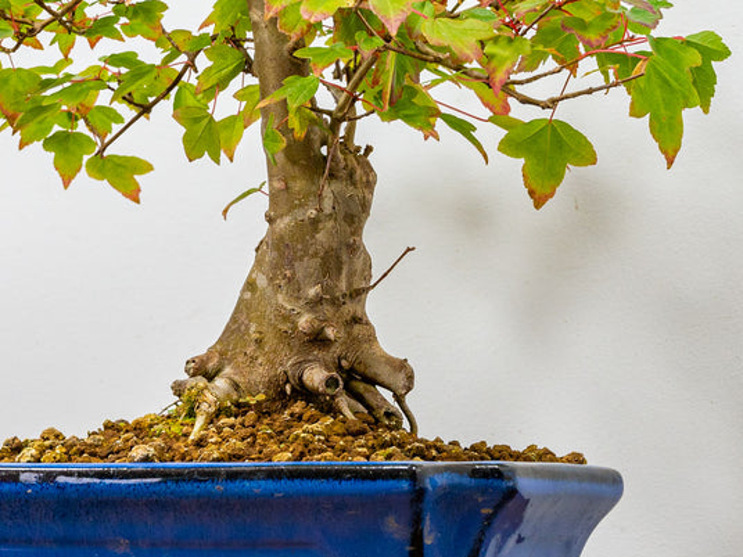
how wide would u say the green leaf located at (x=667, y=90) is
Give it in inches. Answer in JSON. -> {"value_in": 1.2}
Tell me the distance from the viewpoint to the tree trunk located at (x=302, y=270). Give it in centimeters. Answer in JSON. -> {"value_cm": 91.7}
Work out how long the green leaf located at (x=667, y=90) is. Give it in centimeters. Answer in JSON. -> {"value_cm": 4.6}
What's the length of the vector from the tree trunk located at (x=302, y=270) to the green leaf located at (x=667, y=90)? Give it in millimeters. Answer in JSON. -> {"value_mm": 163}
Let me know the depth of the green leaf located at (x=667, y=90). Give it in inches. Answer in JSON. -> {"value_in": 33.3}
